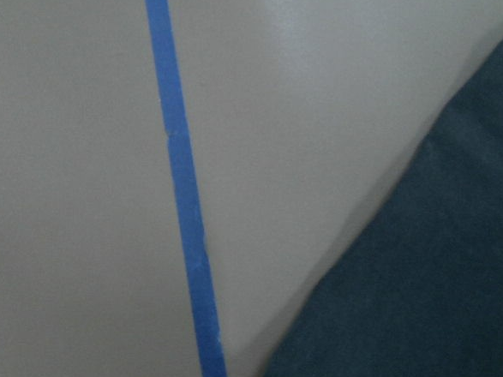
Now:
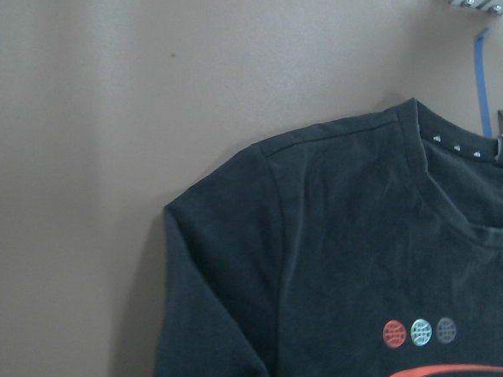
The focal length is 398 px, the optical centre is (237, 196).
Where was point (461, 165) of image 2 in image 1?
out of view
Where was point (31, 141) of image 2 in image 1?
[241, 74]
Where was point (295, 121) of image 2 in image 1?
out of view
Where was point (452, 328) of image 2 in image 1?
out of view
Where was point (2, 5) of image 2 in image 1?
out of view
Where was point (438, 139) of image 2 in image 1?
out of view
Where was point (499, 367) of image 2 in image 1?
out of view
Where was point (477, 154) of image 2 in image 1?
out of view
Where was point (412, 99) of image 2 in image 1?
out of view
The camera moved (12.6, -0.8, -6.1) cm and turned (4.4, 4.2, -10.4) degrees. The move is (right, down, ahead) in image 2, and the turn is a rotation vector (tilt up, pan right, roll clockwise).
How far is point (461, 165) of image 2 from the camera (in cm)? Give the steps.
Match in image 1: out of view, so can't triangulate
Depth by eye: about 33.3 cm
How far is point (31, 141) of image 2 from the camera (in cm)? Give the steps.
Match in image 1: (241, 74)
Lens distortion: small
Without the rotation = (241, 74) rotated by (-4.4, -4.2, 10.4) degrees = (231, 107)
Shift in x = 231 - 31 = 200 px
Pixels from centre = 231 - 237 = -6 px
Depth = (focal length * move right - pixels from centre * move ahead) / shift = (398 * 12.6 - (-6) * (-6.1)) / 200 = (5014.8 - 36.6) / 200 = 4978.2 / 200 = 24.9 cm
